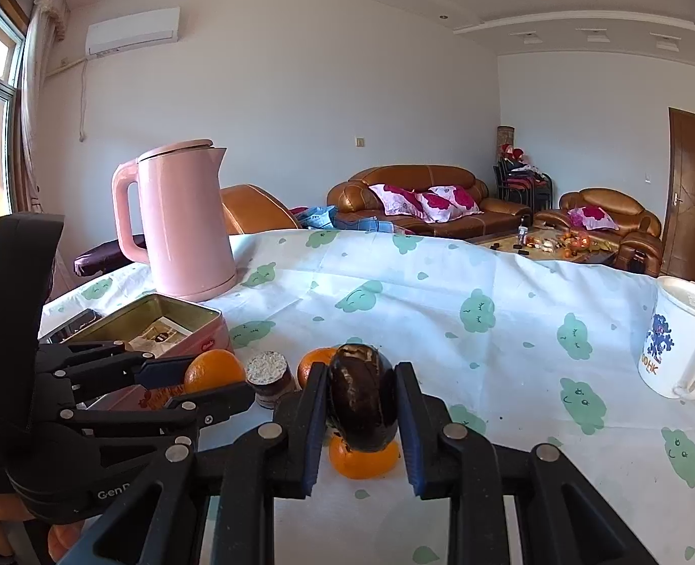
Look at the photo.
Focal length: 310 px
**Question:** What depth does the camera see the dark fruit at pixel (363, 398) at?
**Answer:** 10.1cm

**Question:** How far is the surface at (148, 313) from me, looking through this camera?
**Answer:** 33.6cm

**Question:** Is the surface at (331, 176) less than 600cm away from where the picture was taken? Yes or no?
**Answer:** yes

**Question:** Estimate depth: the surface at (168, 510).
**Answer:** 4.3cm

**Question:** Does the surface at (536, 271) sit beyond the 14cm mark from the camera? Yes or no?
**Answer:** yes

